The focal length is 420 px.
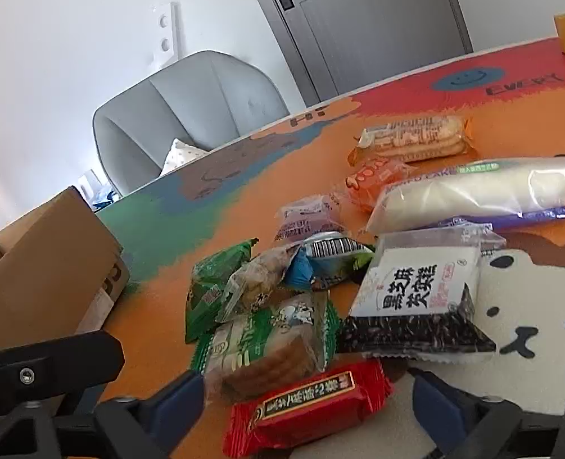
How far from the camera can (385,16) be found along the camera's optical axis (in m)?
1.76

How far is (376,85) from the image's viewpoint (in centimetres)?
57.8

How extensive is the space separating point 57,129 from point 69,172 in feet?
0.87

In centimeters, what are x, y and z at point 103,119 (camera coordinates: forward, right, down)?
(92.3, -42.8, -27.1)

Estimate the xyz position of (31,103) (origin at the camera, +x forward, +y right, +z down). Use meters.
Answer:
(1.956, -1.385, -0.735)

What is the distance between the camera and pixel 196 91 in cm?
101.8

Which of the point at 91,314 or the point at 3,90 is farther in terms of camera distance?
the point at 3,90

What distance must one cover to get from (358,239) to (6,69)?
2.43 meters

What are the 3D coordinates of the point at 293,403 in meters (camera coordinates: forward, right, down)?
(0.153, 0.004, 0.067)

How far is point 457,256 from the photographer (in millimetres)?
166

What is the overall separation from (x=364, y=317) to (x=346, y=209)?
0.438 feet

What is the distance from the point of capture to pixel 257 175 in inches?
17.63

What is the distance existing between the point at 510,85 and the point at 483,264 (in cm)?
29.4

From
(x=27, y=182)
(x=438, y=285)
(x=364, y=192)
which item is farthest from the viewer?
(x=27, y=182)

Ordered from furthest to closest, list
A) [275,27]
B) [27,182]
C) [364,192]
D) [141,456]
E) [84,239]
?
[27,182] > [275,27] > [84,239] > [364,192] > [141,456]

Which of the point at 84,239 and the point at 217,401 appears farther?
the point at 84,239

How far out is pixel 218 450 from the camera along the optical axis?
6.72 inches

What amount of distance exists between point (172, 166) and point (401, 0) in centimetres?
144.9

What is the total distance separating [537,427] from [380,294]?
3.87 inches

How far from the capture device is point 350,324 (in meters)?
0.17

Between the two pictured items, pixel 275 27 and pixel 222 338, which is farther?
pixel 275 27

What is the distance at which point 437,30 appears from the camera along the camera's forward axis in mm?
1772

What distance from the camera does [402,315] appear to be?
153 millimetres
